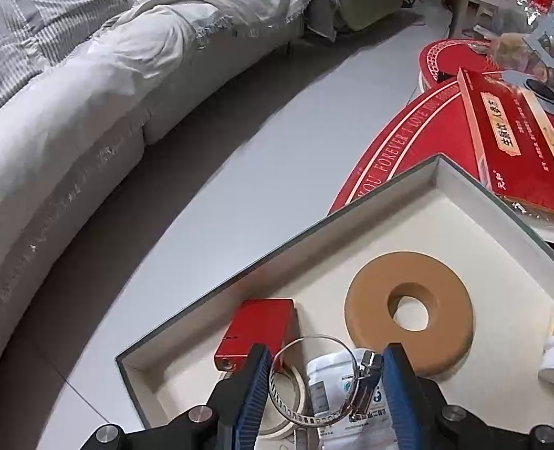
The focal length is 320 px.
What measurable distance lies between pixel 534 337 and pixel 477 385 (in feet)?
0.212

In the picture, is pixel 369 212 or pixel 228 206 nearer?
pixel 369 212

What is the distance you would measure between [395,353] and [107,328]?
0.772 meters

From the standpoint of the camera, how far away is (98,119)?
60.5 cm

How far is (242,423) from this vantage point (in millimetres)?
71

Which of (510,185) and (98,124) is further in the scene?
(98,124)

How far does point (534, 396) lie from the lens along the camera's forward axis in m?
0.141

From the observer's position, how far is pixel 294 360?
16.9 cm

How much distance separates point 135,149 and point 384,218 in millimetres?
727

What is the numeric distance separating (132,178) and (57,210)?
16.11 inches

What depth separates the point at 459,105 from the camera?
35.0 cm

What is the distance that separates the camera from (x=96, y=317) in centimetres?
70.5

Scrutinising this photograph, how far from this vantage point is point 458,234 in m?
0.229

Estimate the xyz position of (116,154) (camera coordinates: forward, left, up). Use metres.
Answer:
(0.701, 0.390, 0.179)

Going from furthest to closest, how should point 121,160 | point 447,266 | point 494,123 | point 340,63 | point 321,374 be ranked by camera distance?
point 340,63, point 121,160, point 494,123, point 447,266, point 321,374

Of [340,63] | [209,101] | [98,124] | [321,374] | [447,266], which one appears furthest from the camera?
[340,63]

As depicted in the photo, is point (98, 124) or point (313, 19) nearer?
point (98, 124)

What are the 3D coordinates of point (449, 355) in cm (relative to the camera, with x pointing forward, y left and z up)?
(15.8, -10.0, -7.5)

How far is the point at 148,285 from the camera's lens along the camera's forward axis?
2.435 ft

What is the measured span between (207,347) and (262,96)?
114.4 cm

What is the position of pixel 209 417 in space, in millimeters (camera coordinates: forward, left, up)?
(71, 19, -48)

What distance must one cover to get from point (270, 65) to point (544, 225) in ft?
4.546

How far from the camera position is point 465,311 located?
172 millimetres
